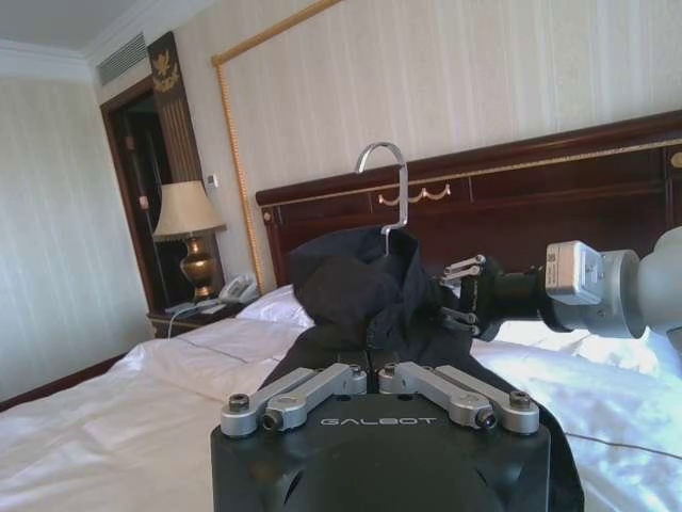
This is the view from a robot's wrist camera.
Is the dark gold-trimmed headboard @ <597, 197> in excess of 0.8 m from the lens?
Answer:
yes
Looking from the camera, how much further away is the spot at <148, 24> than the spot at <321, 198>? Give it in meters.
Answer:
0.62
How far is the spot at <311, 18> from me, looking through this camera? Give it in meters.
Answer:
2.00
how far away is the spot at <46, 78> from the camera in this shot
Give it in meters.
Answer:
3.14
